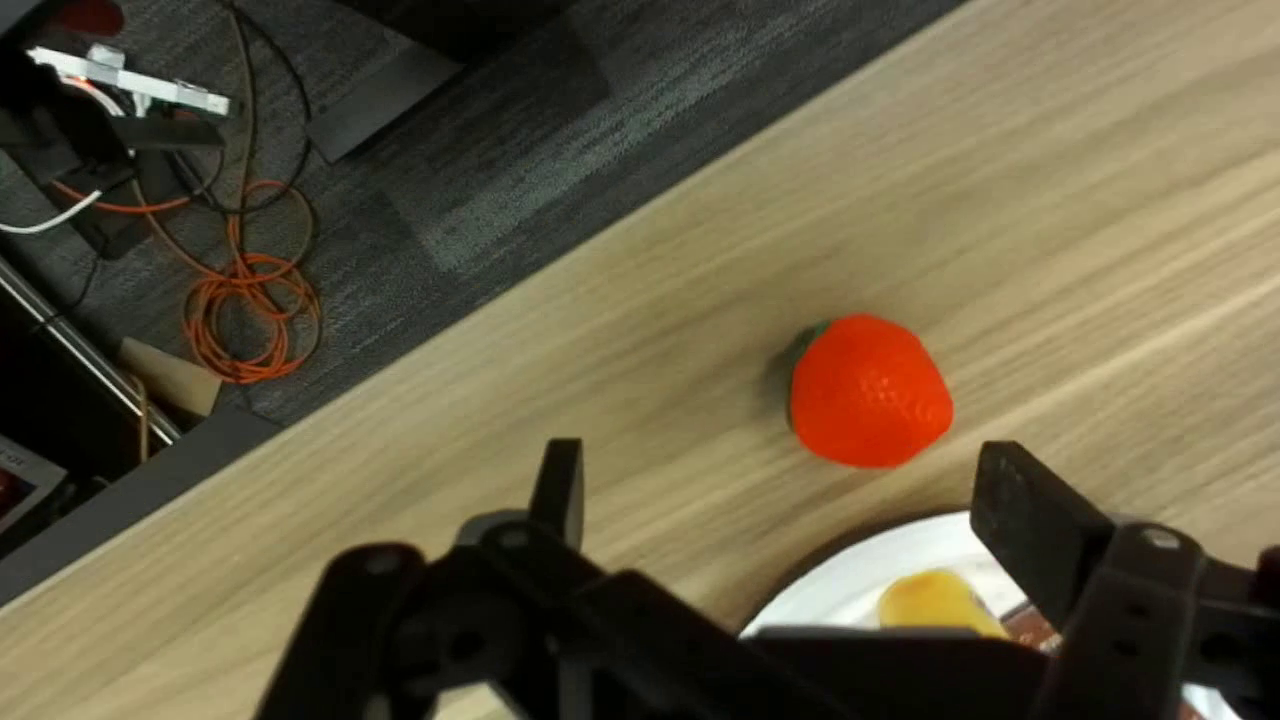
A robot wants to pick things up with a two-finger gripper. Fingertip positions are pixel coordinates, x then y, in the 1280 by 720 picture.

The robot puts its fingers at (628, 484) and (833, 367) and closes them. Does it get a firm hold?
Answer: No

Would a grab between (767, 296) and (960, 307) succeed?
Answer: No

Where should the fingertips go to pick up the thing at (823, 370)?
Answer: [[773, 456], [930, 304]]

